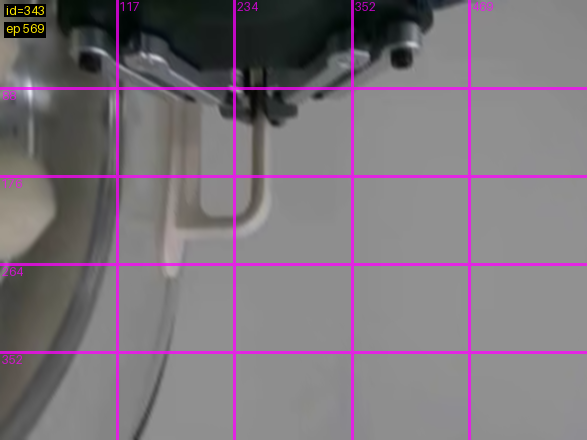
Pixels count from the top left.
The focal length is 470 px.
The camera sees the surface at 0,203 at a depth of 280mm.
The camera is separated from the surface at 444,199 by 550mm.
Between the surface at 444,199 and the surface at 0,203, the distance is 446mm.
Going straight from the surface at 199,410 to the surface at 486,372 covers 322mm.
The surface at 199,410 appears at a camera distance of 510mm.
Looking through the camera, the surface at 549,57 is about 574mm away.
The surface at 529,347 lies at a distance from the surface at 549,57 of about 347mm.
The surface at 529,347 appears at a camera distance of 529mm.
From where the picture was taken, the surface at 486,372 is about 525mm away.
